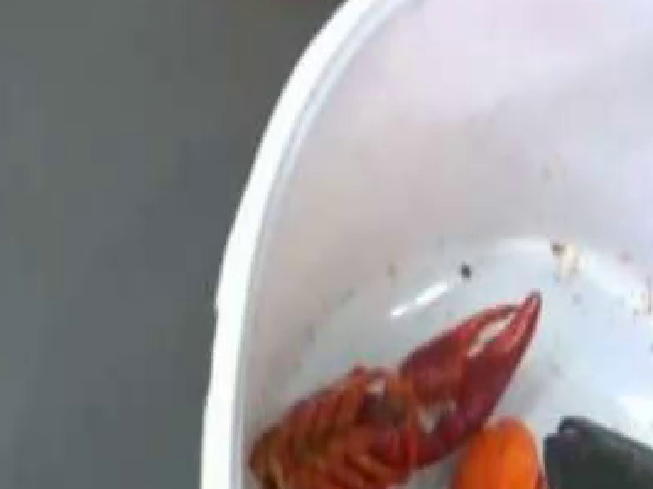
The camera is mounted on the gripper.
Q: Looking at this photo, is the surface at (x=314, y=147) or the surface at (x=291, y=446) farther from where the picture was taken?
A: surface at (x=291, y=446)
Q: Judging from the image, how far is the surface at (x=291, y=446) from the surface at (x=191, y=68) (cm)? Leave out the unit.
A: 11
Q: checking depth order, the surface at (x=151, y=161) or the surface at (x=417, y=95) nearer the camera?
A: surface at (x=417, y=95)
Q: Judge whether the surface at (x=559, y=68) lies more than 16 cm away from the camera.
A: yes
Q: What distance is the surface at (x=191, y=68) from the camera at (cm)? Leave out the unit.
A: 28
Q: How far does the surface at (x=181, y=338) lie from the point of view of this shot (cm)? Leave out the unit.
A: 25
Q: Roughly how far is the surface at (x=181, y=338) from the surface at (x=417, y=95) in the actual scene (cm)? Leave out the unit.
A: 9
